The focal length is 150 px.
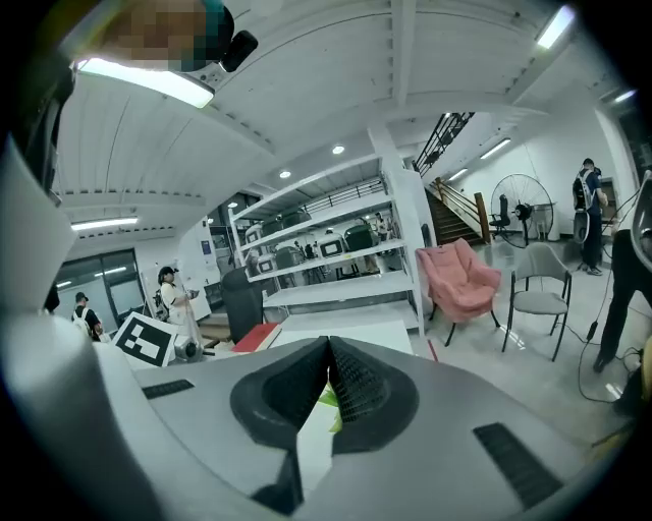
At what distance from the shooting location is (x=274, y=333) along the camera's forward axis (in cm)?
75.6

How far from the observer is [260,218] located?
2181 millimetres

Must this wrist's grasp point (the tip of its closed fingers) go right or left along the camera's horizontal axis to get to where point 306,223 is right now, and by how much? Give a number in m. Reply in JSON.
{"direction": "left", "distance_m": 0.226}

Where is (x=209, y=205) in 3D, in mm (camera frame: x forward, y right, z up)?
(2650, -2524, 1219)

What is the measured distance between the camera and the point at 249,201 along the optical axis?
6.660 metres

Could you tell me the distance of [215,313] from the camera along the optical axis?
3729mm

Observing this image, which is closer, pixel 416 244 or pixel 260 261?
pixel 416 244

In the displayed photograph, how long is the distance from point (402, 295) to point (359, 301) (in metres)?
0.635

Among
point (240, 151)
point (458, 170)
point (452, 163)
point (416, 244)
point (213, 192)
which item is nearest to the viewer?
point (416, 244)

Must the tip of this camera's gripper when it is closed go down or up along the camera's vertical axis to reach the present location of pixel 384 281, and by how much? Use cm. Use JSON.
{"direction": "down", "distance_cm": 16.2}

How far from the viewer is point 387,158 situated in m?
1.593

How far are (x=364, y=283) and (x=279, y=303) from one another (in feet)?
3.619

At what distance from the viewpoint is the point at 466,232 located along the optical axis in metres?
3.433

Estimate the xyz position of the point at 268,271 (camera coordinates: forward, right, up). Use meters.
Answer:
(1.979, -0.815, -0.113)

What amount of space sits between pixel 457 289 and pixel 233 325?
216.4cm

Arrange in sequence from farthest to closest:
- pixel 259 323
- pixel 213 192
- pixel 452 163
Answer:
pixel 452 163, pixel 213 192, pixel 259 323

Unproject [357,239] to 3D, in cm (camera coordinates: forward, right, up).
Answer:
(154.0, 28.3, 23.6)

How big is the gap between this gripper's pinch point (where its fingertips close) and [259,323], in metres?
1.137

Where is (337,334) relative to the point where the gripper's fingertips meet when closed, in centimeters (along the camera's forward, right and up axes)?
(55.7, 4.5, -27.3)

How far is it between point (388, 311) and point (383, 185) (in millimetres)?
1606

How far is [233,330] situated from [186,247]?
4276mm

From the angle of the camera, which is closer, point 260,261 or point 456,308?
point 456,308

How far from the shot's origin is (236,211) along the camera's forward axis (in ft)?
19.417

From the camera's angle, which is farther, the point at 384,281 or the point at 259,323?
the point at 384,281

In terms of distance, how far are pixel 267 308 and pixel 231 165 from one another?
255.8cm

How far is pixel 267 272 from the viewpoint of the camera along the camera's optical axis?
1.918 metres

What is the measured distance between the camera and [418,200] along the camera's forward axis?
327.5 cm
